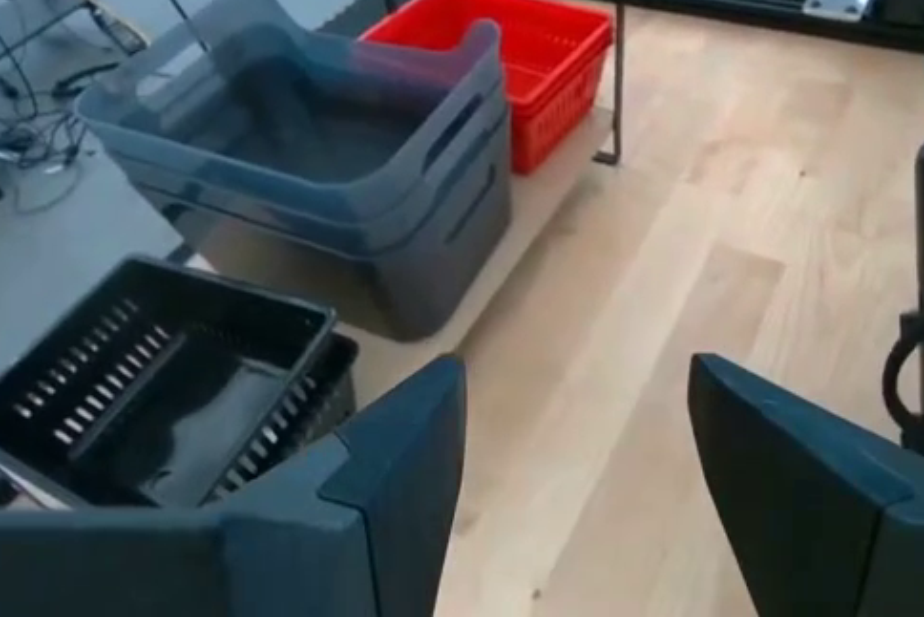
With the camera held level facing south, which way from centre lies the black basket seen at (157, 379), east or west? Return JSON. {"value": "east"}
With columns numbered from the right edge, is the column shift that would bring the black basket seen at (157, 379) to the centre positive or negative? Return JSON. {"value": "negative"}
